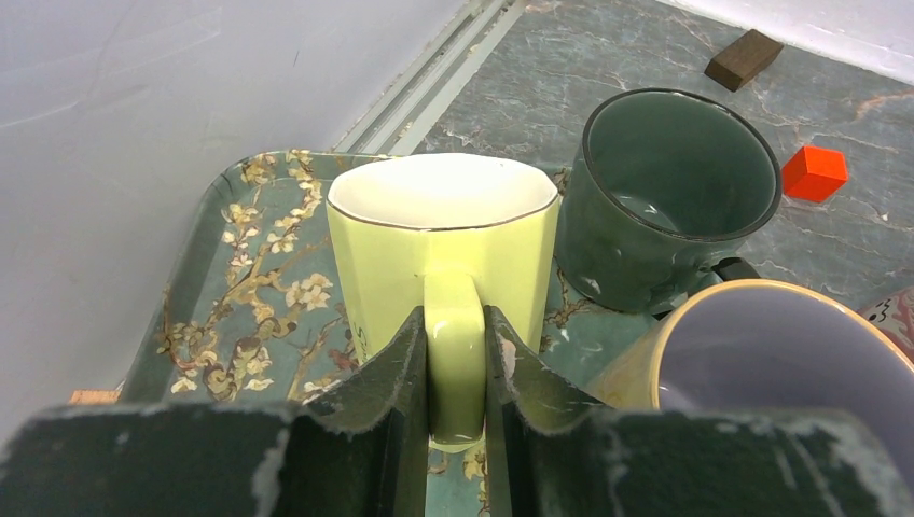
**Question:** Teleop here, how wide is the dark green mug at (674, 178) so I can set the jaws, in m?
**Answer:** 0.080m wide.

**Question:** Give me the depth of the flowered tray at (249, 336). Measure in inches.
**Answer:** Maybe 10.0in.

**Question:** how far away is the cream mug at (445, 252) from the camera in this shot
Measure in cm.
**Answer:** The camera is 13.3cm from the cream mug at (445, 252).

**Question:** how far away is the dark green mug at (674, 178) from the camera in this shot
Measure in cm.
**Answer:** Roughly 26.5cm.

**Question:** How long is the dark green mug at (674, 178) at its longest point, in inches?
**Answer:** About 4.5in, I think.

